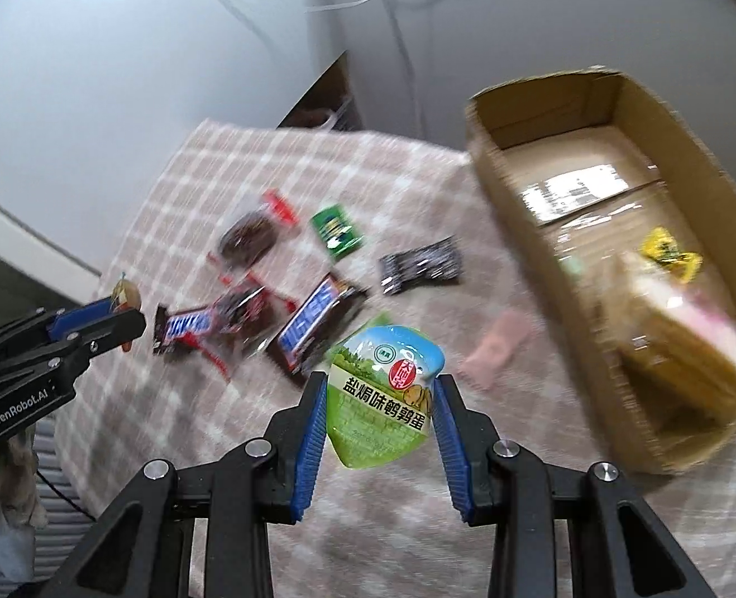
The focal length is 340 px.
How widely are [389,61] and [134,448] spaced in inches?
29.31

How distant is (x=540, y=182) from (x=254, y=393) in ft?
0.826

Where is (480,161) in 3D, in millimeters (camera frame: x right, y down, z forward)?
(76, -94, 212)

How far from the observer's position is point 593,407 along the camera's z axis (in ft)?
0.545

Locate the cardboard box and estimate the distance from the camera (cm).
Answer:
(493, 128), 22.0 cm

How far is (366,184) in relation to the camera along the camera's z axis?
0.261 meters

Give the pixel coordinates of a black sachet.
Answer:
(420, 267)

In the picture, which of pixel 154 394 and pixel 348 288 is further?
pixel 154 394

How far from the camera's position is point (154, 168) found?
0.350m

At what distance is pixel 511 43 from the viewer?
1.390ft

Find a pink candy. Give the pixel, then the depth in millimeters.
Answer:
(496,348), 191 millimeters

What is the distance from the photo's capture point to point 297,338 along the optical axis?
0.679ft

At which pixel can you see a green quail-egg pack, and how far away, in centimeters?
[384, 396], 10.7 centimeters

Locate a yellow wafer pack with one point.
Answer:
[688, 345]

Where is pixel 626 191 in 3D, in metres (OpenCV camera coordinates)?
(0.198, -0.082, 0.200)

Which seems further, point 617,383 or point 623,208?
point 623,208

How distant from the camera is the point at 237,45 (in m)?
0.370

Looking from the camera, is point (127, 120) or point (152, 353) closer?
point (152, 353)

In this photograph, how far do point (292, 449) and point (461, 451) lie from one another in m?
0.041

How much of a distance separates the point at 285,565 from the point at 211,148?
0.400m

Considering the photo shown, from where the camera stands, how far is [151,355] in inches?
9.94

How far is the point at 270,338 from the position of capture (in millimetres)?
232

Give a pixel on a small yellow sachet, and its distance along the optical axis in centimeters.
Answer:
(669, 253), 17.0 centimeters
